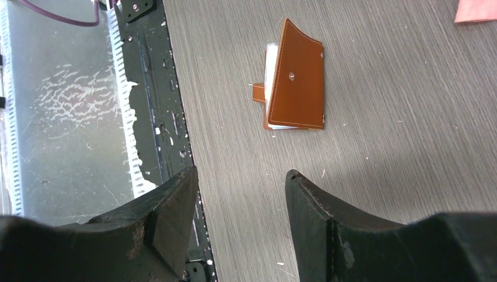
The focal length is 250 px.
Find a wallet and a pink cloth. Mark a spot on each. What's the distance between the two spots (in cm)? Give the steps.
Wallet: pixel (290, 92), depth: about 26.4 cm
Pink cloth: pixel (468, 14), depth: about 24.2 cm
Gap across the image: about 18.1 cm
Depth gap = 26.4 - 24.2 = 2.2 cm
Straight-line distance = sqrt(gap across the image^2 + depth gap^2) = sqrt(18.1^2 + 2.2^2) = 18.2 cm
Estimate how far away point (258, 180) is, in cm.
33.2
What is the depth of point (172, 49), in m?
0.411
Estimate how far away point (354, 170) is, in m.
0.285
